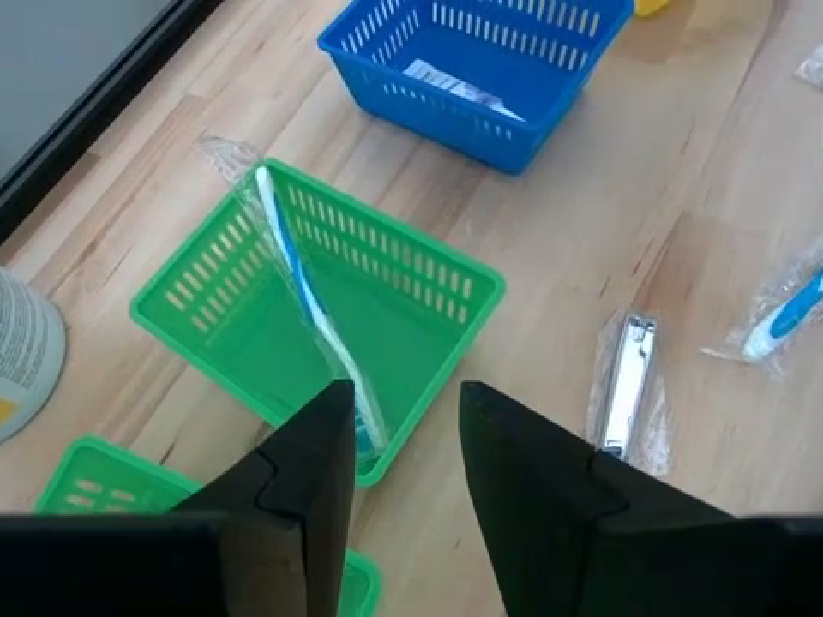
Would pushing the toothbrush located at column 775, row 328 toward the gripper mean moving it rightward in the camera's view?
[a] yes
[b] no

b

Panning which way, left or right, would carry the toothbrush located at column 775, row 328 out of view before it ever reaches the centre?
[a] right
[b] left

b

